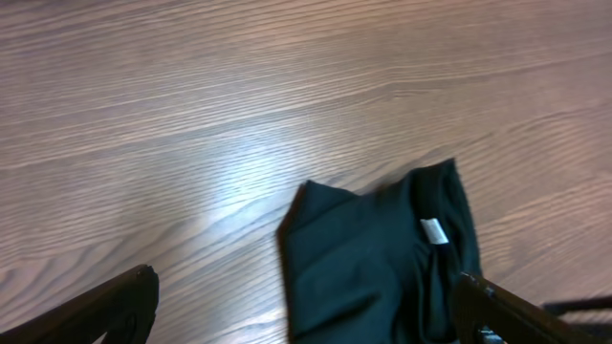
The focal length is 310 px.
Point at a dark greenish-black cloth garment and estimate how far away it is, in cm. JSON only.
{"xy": [370, 277], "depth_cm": 34.5}
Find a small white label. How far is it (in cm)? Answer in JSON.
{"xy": [434, 230], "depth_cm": 32.9}
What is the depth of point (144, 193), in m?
0.315
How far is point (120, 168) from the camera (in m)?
0.312
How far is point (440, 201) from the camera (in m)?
0.329
